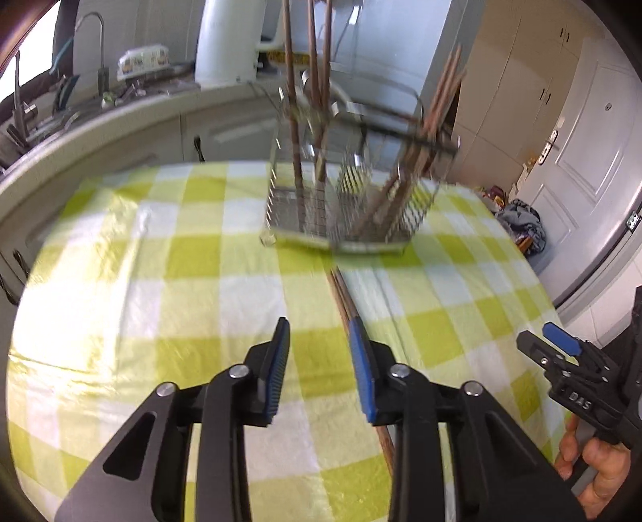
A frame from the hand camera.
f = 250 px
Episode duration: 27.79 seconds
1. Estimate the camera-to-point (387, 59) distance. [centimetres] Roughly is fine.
48
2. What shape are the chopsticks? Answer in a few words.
Long, thin sticks
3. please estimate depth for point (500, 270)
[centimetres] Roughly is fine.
32
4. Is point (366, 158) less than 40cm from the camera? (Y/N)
Y
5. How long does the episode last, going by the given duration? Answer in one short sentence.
The episode lasts 27.79 seconds.
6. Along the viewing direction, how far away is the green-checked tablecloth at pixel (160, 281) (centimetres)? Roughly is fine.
20
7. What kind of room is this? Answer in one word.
Kitchen
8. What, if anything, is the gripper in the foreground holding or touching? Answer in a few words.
It doesn't appear to be holding anything
